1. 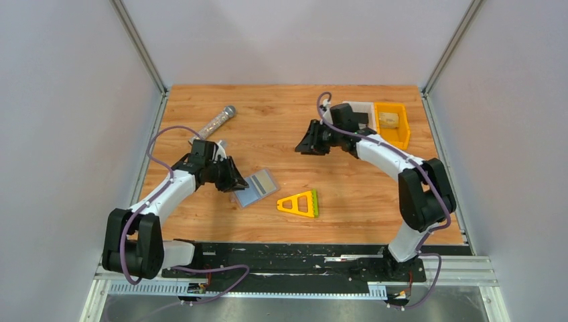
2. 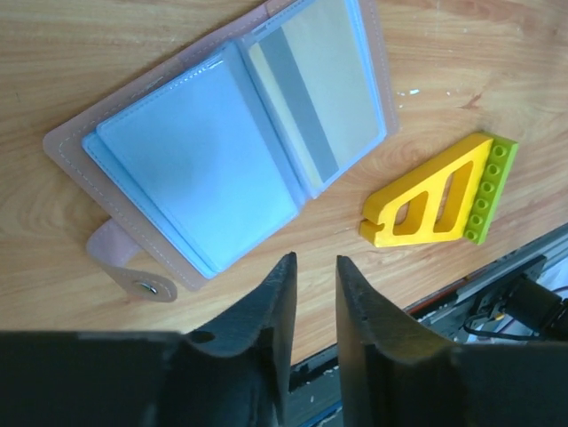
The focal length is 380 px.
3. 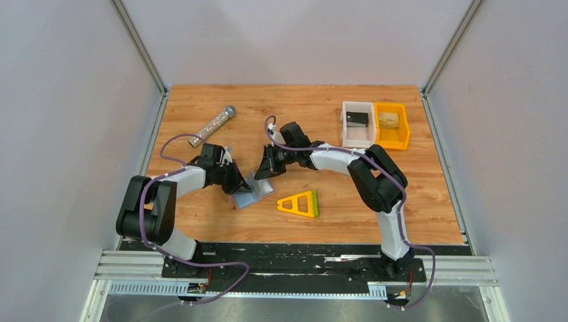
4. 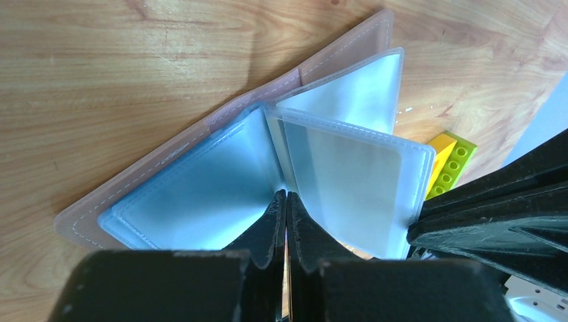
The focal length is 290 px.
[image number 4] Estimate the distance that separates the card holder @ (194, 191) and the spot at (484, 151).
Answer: Roughly 49.9 cm.
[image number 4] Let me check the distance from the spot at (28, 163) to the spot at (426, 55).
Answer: Somewhere around 20.5 cm.
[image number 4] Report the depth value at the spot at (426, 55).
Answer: Somewhere near 18.6 cm.
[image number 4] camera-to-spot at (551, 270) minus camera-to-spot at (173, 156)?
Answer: About 2.1 cm further away.
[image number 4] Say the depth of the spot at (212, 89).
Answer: Its depth is about 10.4 cm.
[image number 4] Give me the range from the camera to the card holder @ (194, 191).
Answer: Maybe 11.3 cm.
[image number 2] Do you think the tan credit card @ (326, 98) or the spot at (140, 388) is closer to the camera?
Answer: It looks like the spot at (140, 388) is nearer.
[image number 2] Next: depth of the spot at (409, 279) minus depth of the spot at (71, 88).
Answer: Just about 21.2 cm.
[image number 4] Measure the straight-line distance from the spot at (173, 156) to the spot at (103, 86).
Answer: 3.2 cm
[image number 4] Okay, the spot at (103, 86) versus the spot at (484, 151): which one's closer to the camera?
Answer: That's the spot at (103, 86).
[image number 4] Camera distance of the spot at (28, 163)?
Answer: Looks like 8.0 cm.
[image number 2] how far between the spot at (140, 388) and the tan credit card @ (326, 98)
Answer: Roughly 17.9 cm.
